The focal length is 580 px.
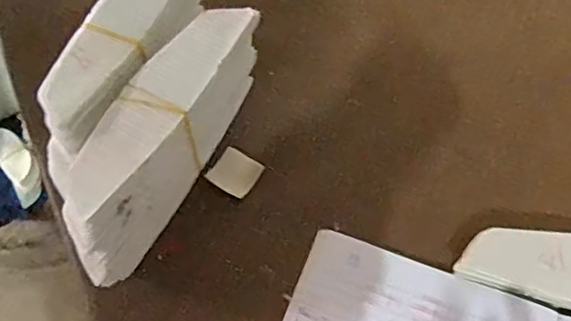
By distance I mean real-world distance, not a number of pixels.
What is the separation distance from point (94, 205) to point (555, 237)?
30.9cm

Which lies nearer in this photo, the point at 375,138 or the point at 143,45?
the point at 143,45

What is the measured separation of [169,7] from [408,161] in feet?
0.717

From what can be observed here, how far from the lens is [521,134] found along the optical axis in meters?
0.463

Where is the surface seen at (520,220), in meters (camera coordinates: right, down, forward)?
(0.177, 0.044, 0.432)

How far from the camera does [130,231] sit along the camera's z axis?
0.399 m

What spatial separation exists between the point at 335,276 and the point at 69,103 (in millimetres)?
217

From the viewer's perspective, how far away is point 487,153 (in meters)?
0.457

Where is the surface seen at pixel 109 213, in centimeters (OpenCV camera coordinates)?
(-10.9, 3.2, 36.6)

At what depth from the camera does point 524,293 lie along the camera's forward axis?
15.53 inches

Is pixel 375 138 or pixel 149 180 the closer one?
pixel 149 180

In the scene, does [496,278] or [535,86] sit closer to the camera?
[496,278]

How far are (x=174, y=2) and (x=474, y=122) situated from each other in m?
0.256

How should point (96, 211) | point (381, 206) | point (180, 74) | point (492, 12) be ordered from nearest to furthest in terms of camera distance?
point (96, 211)
point (180, 74)
point (381, 206)
point (492, 12)

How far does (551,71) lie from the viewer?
0.486m

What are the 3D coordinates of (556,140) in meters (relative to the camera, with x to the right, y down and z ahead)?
(0.219, -0.017, 0.459)

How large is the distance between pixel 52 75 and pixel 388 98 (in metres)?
0.261

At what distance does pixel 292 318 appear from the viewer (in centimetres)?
40.6

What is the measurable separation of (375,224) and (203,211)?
13.0 cm

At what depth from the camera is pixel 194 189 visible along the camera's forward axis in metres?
0.446

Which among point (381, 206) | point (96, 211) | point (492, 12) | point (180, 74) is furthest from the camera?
point (492, 12)

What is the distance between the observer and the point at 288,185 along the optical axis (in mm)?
451

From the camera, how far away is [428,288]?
15.90 inches
